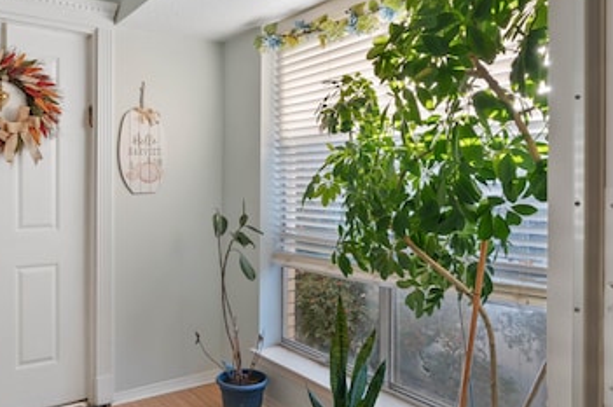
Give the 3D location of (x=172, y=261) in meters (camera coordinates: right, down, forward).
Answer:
(-0.82, 0.35, 3.05)

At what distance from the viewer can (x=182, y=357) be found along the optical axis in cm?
310

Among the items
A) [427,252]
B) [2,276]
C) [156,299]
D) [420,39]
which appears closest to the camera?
[420,39]

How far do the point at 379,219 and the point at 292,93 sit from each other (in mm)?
1476

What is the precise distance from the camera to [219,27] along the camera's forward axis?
113 inches

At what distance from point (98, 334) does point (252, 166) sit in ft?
4.17

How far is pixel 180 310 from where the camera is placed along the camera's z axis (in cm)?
308

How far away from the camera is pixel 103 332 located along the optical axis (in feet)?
9.18

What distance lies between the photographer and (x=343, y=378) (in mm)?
2129

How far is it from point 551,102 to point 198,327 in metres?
2.68

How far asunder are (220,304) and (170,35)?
66.0 inches

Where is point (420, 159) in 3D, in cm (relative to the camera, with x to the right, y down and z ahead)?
(31, -13, 149)

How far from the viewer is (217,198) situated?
3.23 meters

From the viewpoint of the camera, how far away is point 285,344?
2953mm

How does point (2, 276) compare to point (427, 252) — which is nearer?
point (427, 252)

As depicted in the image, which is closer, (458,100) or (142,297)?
(458,100)

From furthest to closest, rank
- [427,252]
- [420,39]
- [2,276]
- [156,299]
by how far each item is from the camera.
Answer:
[156,299], [2,276], [427,252], [420,39]

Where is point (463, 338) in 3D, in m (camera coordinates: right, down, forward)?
(0.57, 0.50, 2.02)

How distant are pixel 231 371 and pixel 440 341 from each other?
1208 mm

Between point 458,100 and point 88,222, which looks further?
point 88,222

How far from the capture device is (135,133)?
9.41ft

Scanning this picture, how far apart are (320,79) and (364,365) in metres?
1.37

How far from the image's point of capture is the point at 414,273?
1.60 meters
